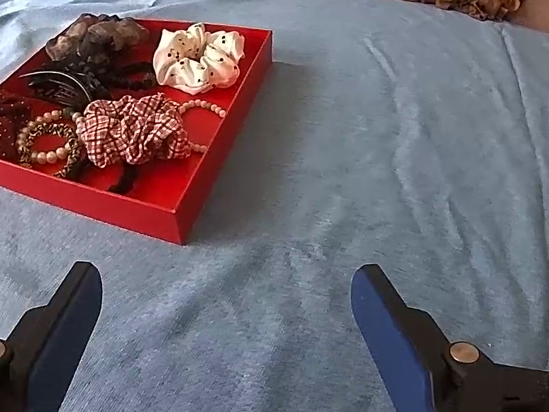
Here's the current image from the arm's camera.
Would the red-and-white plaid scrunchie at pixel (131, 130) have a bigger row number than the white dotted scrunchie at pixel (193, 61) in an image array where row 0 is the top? Yes.
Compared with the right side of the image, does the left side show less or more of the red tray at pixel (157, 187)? More.
